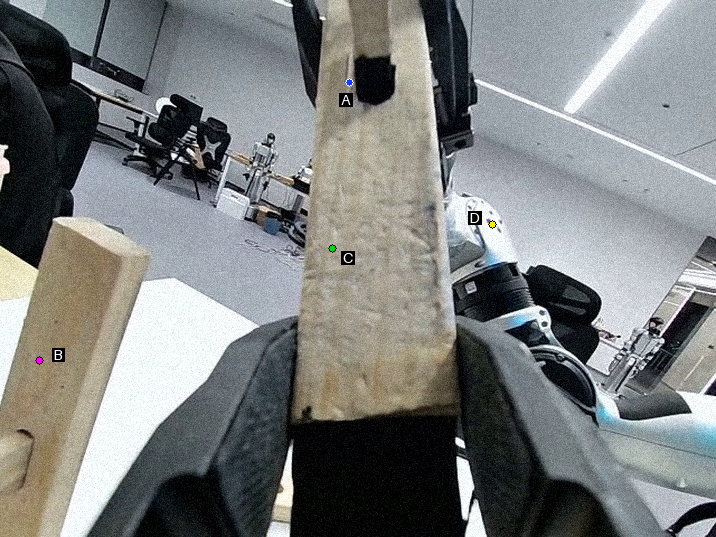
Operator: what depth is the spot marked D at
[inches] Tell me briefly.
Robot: The spot marked D sits 11.3 in from the camera.
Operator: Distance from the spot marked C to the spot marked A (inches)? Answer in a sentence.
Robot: The spot marked C lies at a distance from the spot marked A of about 2.1 in.
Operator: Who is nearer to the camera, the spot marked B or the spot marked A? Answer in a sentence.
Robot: Of the two, the spot marked B and the spot marked A, the one nearest the camera is the spot marked A.
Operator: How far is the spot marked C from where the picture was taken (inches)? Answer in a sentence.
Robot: The spot marked C lies at roughly 3.6 in from the camera.
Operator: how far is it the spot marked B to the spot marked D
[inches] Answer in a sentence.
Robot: The actual distance between the spot marked B and the spot marked D is close to 11.7 in.
